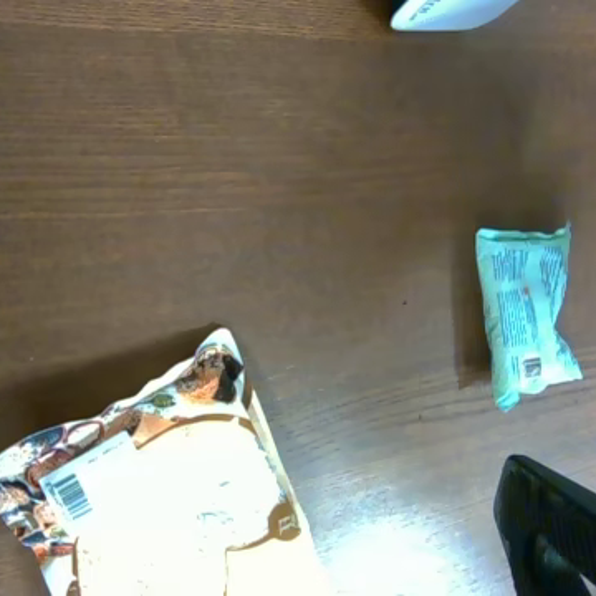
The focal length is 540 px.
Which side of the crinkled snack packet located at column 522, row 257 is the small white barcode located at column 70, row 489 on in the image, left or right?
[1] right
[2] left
2
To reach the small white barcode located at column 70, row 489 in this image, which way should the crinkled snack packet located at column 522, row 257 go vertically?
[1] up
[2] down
2
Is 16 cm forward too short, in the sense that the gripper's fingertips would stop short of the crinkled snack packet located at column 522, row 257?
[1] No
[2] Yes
2
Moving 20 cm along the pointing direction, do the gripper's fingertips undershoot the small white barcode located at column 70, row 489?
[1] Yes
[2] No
2
